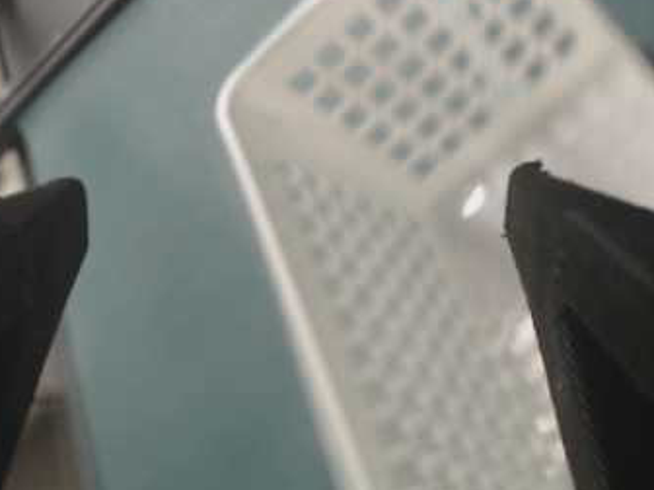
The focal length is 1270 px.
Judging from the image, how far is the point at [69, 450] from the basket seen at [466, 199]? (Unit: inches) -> about 10.4 in
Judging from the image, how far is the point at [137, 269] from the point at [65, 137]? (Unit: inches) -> about 5.4 in
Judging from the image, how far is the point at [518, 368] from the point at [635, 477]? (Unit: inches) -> about 13.9 in
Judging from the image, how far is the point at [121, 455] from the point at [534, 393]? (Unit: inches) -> about 9.6 in
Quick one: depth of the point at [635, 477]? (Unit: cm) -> about 13.3 cm
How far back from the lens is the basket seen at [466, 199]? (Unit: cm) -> about 53.3 cm
